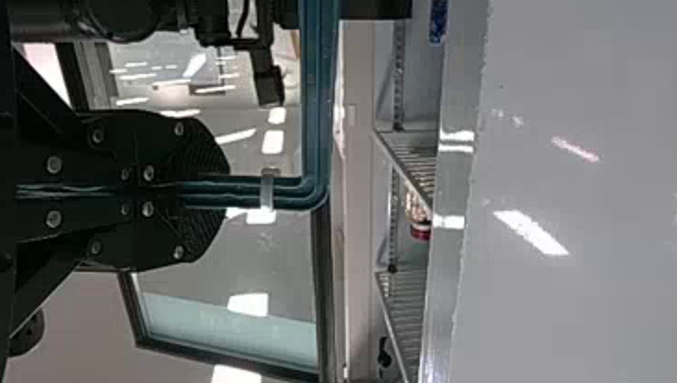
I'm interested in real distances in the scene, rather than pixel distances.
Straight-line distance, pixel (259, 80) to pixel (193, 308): 69.1cm.
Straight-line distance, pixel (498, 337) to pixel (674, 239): 9.4cm.
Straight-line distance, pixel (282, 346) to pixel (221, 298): 18.5cm.
